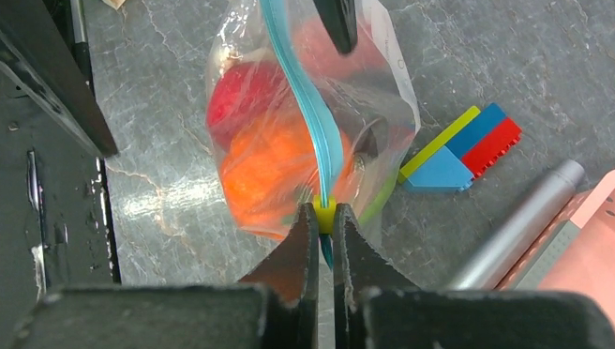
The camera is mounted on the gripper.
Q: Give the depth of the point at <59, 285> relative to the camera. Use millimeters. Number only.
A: 388
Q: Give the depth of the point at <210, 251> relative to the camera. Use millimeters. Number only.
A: 387
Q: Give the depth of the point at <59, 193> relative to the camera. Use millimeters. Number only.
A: 407
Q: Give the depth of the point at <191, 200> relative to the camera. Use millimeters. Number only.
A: 398
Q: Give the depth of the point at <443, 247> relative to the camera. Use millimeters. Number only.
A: 372
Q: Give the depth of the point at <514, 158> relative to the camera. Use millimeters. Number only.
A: 384
